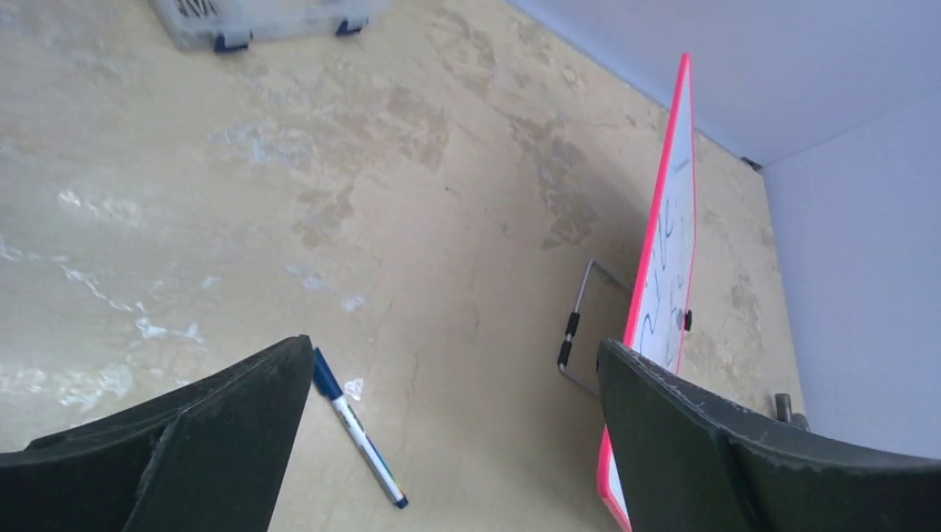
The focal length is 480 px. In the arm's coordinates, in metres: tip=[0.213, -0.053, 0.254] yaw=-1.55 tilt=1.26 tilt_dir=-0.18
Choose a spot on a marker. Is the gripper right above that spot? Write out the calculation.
Marker: at (356, 426)
Where the gripper would land: (278, 404)
Offset right in the image ≈ 0.059 m
Offset up in the image ≈ -0.013 m
Image right, in the arm's axes = (cos(yaw), sin(yaw)) = (cos(-1.55), sin(-1.55)) = (0.021, -1.000)
Image up, in the arm's axes = (-sin(yaw), cos(yaw)) = (1.000, 0.021)
Move = offset right × image right + offset up × image up = 0.059 × (0.021, -1.000) + (-0.013) × (1.000, 0.021) = (-0.012, -0.059) m
Target = tip + move = (0.213, -0.053) + (-0.012, -0.059) = (0.201, -0.112) m
Distance to move = √((-0.012)² + (-0.059)²) = 0.060 m
Lined up (within 0.02 m)? 0.060 ≥ 0.02, so no
